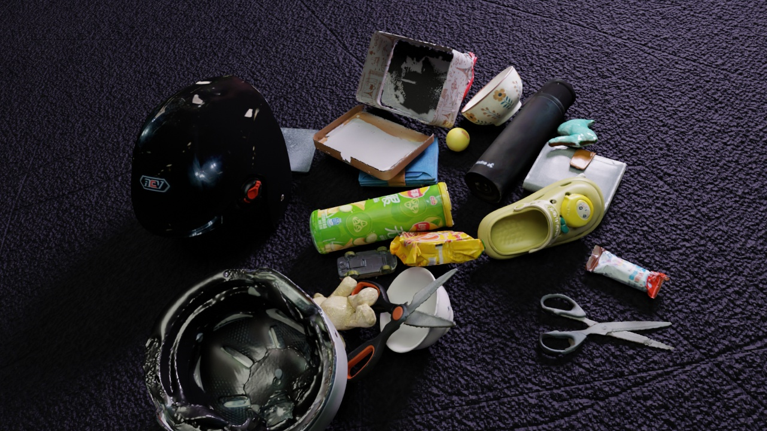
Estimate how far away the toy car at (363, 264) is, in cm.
83.8
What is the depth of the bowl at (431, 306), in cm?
75.6
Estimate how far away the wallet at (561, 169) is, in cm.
86.3
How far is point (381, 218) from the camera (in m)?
0.822
